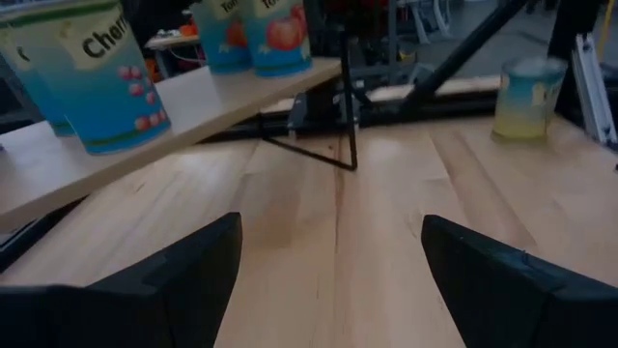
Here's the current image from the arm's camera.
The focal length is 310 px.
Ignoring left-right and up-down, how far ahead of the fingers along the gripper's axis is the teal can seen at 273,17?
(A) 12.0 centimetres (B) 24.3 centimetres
B
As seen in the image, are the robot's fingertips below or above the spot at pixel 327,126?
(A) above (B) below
B
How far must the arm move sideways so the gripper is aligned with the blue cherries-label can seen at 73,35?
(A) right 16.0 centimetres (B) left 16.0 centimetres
B
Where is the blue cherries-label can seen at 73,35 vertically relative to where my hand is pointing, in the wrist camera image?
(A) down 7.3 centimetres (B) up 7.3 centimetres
B
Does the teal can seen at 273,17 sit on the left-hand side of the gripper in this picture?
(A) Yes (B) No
A
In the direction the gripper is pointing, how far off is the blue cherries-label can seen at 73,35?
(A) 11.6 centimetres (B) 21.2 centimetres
A
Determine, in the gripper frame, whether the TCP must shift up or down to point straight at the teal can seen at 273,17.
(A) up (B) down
A
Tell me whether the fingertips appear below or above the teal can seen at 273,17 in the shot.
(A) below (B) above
A
